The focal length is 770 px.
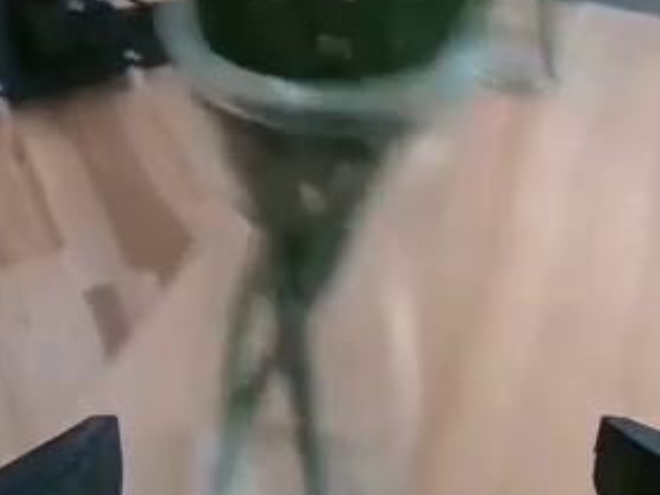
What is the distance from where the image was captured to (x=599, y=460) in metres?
0.104

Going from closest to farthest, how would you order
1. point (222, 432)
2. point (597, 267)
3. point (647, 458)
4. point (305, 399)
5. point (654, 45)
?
1. point (647, 458)
2. point (305, 399)
3. point (222, 432)
4. point (597, 267)
5. point (654, 45)

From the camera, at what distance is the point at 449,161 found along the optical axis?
32.4 cm

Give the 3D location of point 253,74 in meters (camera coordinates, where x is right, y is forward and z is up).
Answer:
(-0.010, 0.103, 0.023)

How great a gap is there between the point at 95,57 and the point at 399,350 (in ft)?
1.478

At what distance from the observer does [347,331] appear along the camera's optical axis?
0.835 ft

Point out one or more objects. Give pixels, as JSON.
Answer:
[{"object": "clear vase", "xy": [281, 338]}]

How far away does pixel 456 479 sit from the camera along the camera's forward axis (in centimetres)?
21.5

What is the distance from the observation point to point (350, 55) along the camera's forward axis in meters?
0.099

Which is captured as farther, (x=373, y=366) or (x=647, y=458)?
(x=373, y=366)

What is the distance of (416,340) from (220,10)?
169mm

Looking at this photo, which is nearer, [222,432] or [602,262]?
[222,432]

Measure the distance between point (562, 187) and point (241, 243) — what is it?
0.132m

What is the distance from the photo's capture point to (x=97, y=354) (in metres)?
0.424

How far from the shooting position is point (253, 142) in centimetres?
10.8

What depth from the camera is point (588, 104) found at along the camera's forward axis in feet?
1.179

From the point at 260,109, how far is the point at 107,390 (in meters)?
0.156

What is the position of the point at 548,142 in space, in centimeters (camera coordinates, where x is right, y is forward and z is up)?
(9.3, 33.7, 4.4)
